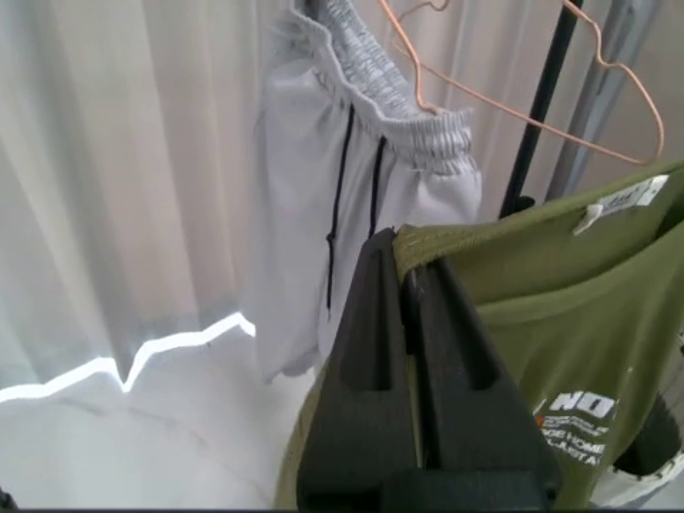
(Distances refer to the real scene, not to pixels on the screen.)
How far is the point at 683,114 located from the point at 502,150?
56.4cm

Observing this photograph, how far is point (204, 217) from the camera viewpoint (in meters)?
1.25

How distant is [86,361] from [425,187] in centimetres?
123.7

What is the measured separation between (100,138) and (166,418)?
698 mm

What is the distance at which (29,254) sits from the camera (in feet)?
3.52

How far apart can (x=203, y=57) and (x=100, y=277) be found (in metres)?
0.58

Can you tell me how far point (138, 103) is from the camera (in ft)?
3.30

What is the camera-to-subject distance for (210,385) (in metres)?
1.29

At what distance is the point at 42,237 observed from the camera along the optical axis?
1.07 metres

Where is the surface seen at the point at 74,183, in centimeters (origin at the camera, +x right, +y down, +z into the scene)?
(-58.3, -16.0, 102.3)

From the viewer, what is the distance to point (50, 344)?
1.22m

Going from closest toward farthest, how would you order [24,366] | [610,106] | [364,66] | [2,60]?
[364,66] < [2,60] < [24,366] < [610,106]

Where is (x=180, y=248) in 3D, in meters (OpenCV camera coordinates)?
(-0.434, -0.020, 1.255)

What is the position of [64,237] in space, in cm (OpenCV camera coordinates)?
(-64.1, -4.4, 108.5)

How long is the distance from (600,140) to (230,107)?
119.0 cm

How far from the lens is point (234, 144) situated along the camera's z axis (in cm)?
118.4

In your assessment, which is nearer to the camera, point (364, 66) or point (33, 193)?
point (364, 66)

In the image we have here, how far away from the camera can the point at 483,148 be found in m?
1.63

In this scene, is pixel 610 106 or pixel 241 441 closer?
pixel 241 441

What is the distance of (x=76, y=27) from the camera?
883 millimetres

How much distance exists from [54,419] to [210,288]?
1.652 ft

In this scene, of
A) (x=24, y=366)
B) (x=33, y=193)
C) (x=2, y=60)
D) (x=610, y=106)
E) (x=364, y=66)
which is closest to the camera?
(x=364, y=66)

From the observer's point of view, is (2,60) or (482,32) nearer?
(2,60)
